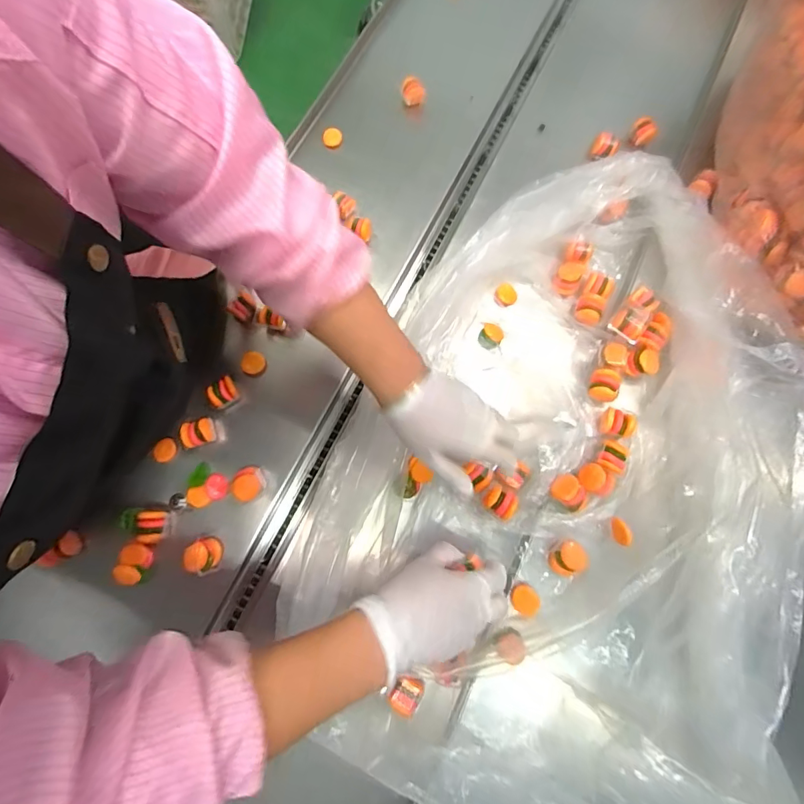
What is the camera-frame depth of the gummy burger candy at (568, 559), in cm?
47.4
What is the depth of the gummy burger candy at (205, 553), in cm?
49.6
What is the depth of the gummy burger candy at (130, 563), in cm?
49.6
